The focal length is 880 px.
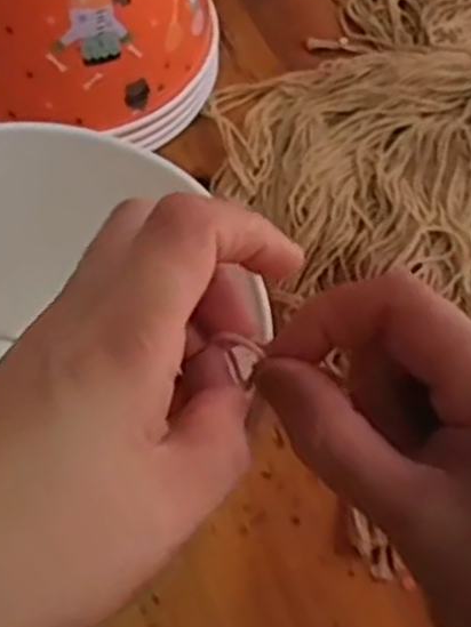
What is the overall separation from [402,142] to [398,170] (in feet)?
0.064

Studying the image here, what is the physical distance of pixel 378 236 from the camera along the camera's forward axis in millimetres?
423

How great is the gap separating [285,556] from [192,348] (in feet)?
0.507

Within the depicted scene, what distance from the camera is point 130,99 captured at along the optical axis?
443 millimetres

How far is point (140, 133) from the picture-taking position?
463 millimetres

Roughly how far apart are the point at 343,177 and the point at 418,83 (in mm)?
72

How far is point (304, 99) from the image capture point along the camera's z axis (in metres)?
0.486

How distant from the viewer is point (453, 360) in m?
0.246

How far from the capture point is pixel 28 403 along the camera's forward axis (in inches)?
8.05

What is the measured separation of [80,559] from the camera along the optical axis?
0.202 m

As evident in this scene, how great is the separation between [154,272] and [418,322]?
0.250 ft

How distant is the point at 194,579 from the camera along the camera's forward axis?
1.250 feet

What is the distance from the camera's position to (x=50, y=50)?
405 mm

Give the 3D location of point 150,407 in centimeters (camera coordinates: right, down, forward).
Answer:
(-2.1, 2.2, 21.4)

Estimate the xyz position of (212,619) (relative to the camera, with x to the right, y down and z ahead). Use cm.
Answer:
(-1.1, 11.9, 37.5)

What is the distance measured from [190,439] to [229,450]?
0.036ft

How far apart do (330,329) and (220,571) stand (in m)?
0.162

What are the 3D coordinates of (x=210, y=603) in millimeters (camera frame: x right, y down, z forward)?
(-12, 114, 377)
